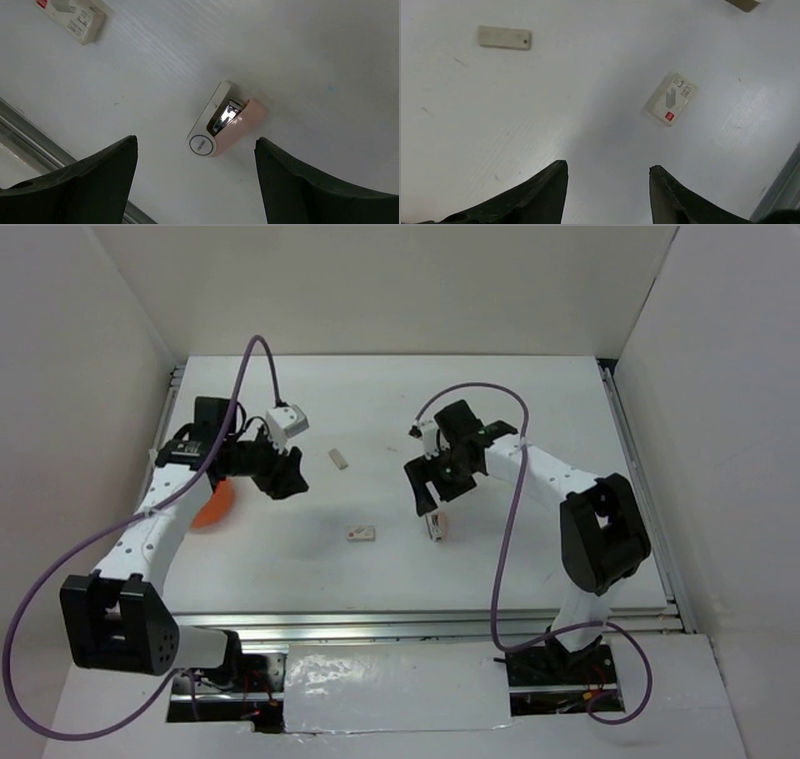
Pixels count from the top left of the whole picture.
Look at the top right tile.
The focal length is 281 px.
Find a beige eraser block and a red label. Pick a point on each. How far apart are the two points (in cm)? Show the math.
Beige eraser block: at (504, 37), depth: about 30.4 cm
Red label: at (669, 115), depth: about 31.7 cm
Gap in the image plane: about 20.1 cm
Depth gap = 31.7 - 30.4 = 1.3 cm
Straight-line distance = sqrt(gap in the image plane^2 + depth gap^2) = sqrt(20.1^2 + 1.3^2) = 20.1 cm
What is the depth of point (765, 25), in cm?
34.7
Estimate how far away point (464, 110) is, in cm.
30.7
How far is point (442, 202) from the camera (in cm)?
30.2
